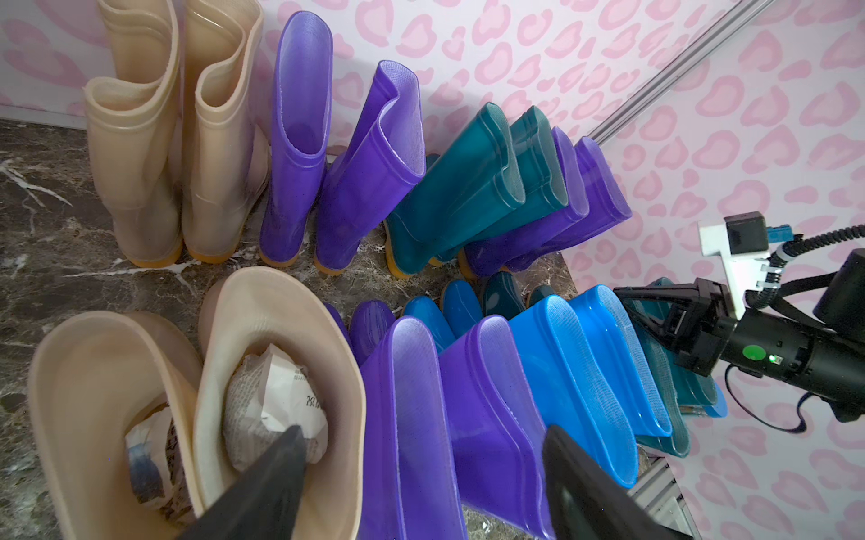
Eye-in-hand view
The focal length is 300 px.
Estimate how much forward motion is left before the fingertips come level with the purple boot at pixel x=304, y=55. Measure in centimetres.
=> Approximately 26.5 centimetres
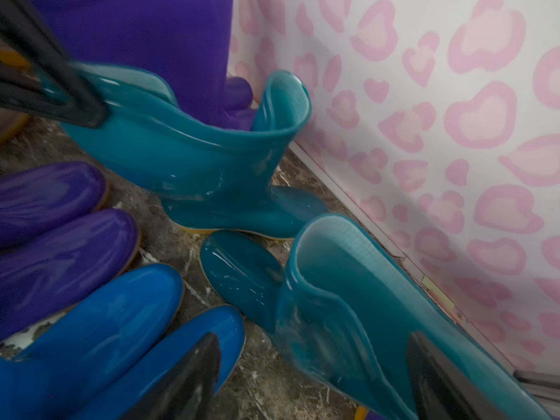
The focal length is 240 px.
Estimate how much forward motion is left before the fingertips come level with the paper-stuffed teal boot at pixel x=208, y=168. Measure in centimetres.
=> Approximately 10.6 centimetres
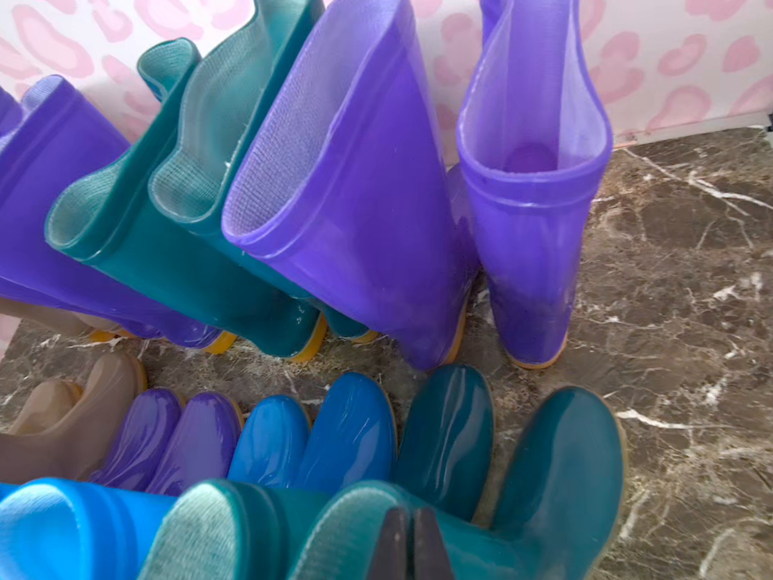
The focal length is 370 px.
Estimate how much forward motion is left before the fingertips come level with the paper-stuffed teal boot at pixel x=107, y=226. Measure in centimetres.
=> Approximately 14.5 centimetres
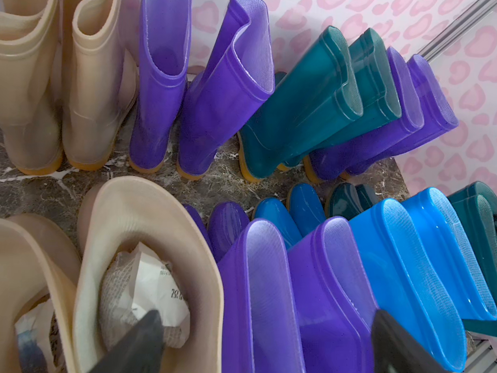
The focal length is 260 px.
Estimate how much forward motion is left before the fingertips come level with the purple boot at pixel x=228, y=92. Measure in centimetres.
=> Approximately 24.8 centimetres
